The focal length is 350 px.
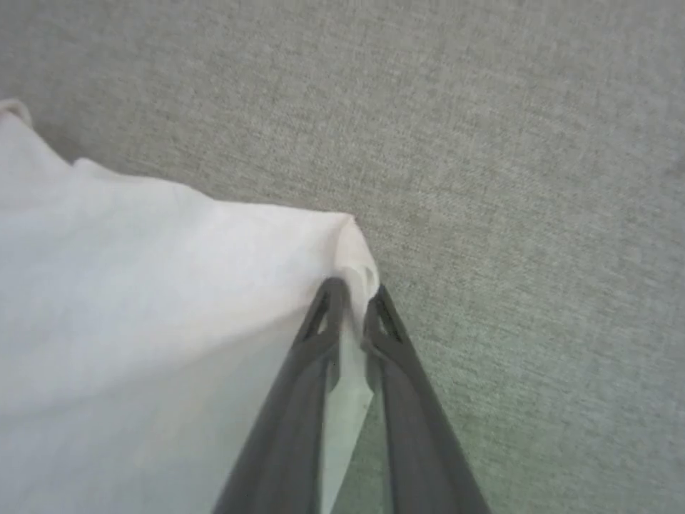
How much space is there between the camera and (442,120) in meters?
0.101

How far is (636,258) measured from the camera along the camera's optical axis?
10.0 centimetres

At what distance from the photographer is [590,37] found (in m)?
0.107

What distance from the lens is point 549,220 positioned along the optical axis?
0.328 ft

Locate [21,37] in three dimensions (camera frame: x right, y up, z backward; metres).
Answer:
(-0.094, 0.065, -0.096)

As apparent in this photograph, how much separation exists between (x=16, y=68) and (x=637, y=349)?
7.70 inches

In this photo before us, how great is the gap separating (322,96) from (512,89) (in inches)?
2.20

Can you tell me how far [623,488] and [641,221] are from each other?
2.96 inches

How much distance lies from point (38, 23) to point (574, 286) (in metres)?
0.173

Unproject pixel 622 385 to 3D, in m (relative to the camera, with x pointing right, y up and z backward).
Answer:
(0.078, -0.036, -0.096)

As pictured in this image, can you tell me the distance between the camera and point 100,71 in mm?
98

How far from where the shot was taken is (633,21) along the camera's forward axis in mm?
109

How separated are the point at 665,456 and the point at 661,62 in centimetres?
11.9

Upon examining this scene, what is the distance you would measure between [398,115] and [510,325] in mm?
67

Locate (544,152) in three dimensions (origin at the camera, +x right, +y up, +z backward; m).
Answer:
(0.058, 0.030, -0.101)

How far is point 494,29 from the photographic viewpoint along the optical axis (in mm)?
104

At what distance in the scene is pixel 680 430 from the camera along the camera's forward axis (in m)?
0.095

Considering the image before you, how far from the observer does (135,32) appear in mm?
98
